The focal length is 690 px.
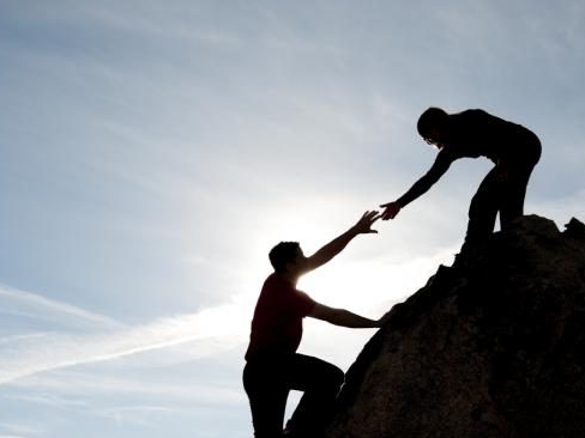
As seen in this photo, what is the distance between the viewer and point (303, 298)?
30.4 feet

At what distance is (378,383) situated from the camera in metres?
7.80

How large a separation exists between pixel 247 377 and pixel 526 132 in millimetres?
5302

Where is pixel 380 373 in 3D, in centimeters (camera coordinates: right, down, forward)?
(101, 179, 788)

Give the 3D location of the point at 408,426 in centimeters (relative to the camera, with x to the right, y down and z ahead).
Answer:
(124, 224, 737)

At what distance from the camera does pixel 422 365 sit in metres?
7.66

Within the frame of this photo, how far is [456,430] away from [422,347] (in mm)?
994

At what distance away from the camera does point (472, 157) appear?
406 inches

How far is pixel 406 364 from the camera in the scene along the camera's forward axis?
774cm

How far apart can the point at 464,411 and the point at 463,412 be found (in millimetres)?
18

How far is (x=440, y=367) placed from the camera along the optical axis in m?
7.57

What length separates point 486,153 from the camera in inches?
403

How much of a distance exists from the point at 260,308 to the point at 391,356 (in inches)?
82.5

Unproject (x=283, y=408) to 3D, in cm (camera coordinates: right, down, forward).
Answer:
(-11, 252, 901)

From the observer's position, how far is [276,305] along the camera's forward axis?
920 centimetres

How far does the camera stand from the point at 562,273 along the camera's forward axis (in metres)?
7.81
